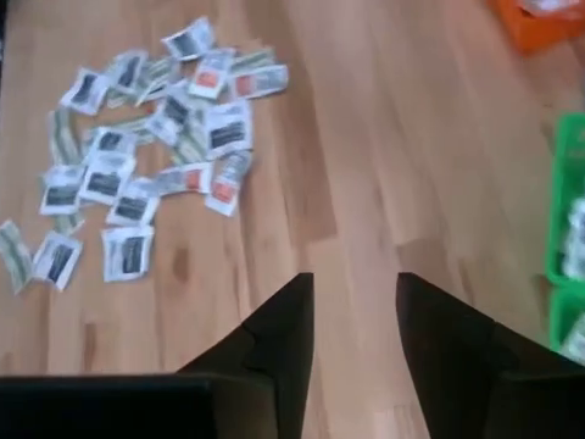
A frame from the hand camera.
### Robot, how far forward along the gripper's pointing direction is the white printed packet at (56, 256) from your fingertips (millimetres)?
270 mm from the fingertips.

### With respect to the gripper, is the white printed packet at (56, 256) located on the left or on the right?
Left, as far as I can tell.

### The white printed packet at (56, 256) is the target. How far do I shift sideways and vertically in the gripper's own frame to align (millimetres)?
It's 289 mm left and 125 mm down.

